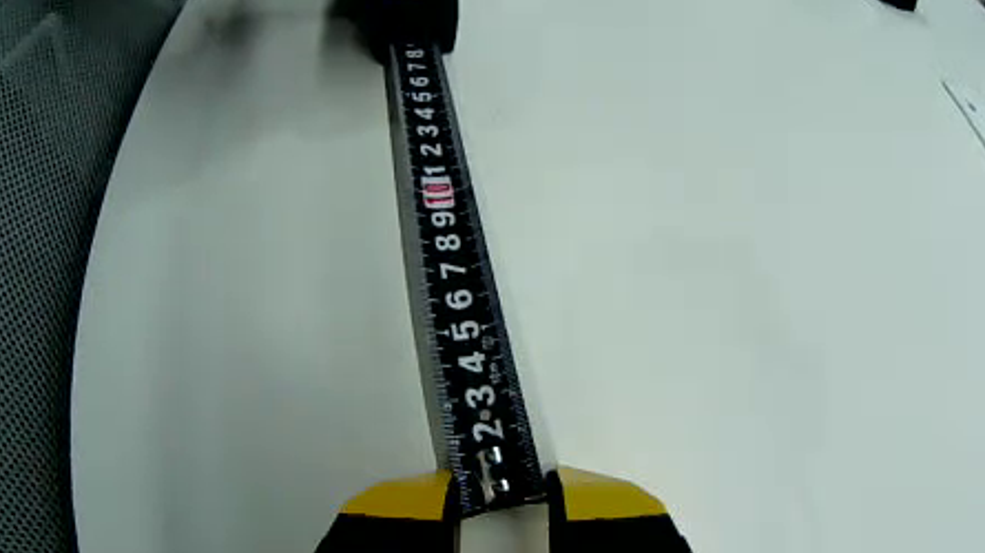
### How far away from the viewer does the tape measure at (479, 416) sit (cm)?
Somewhere near 12 cm.

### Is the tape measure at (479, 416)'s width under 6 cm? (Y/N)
Y.

